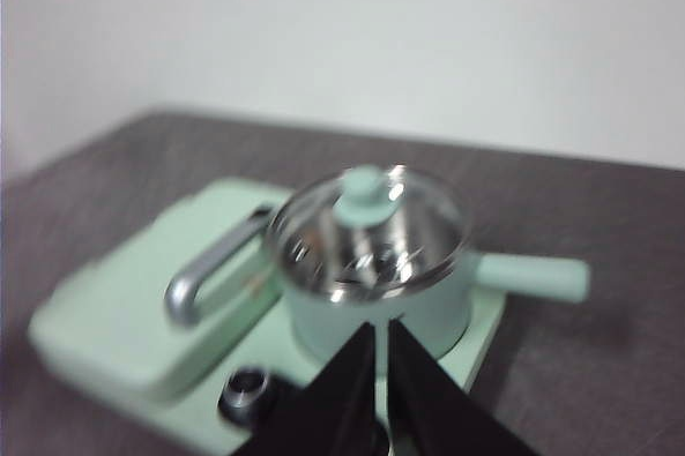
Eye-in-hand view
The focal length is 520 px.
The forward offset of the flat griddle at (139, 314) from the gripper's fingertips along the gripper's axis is 261 mm.
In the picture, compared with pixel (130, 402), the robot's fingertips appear higher.
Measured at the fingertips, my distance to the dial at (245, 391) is 278 mm.
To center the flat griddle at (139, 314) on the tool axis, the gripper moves 194 mm to the left and 157 mm down.
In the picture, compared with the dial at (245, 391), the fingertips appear higher.
